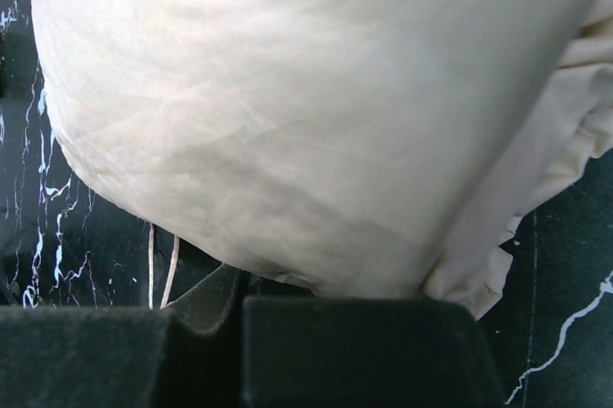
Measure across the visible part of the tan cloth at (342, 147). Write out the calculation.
True size ≈ 13.9 cm
Edges: (62, 147), (606, 147)
Apparent size = 606 − 62 = 544 px
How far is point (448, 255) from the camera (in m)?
0.085
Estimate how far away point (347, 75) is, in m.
0.070
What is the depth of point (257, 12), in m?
0.072
